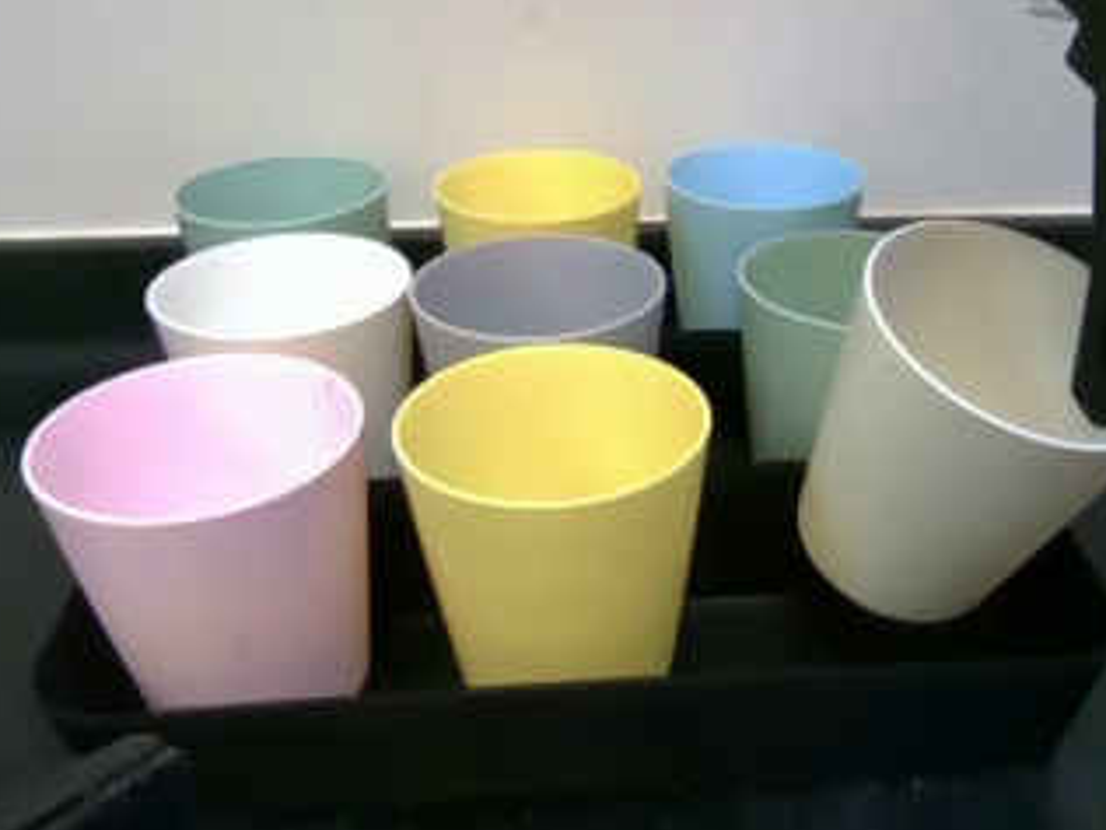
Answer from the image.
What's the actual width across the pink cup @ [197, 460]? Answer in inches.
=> roughly 2.6 in
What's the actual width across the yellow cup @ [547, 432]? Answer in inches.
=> roughly 2.5 in
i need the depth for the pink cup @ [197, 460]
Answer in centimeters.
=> roughly 29.0 cm
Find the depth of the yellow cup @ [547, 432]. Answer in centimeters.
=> roughly 29.4 cm
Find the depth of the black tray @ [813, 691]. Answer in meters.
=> roughly 0.266 m
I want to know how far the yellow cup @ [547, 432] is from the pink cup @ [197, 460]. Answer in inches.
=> roughly 3.5 in
